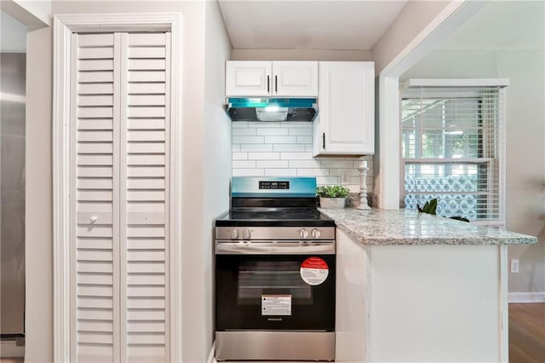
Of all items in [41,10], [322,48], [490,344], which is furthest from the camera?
[322,48]

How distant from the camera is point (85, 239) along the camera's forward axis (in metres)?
1.52

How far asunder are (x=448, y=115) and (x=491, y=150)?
0.58m

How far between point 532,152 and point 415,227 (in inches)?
94.5

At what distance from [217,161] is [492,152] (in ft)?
9.10

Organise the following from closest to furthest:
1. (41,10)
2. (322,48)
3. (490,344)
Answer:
1. (490,344)
2. (41,10)
3. (322,48)

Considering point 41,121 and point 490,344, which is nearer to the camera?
point 490,344

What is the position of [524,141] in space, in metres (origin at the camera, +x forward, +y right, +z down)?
(2.66, 2.55, -0.41)

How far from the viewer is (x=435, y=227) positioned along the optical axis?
1.30 meters

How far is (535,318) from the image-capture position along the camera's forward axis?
2.37 m

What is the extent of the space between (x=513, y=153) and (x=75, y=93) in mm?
3760

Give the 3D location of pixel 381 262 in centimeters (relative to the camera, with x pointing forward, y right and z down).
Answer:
(111, 46, 34)

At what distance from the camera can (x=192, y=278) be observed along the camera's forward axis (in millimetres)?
1481

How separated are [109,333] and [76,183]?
888 mm

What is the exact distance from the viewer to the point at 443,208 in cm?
271

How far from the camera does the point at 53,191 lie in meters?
1.50

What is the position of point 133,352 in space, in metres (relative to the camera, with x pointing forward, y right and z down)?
(1.51, -0.80, 0.98)

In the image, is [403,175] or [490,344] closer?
[490,344]

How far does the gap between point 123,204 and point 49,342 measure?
0.91 meters

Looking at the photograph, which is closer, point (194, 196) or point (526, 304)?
point (194, 196)

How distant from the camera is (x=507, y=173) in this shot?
105 inches

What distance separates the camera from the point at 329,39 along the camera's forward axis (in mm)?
2305

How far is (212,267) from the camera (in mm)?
1696
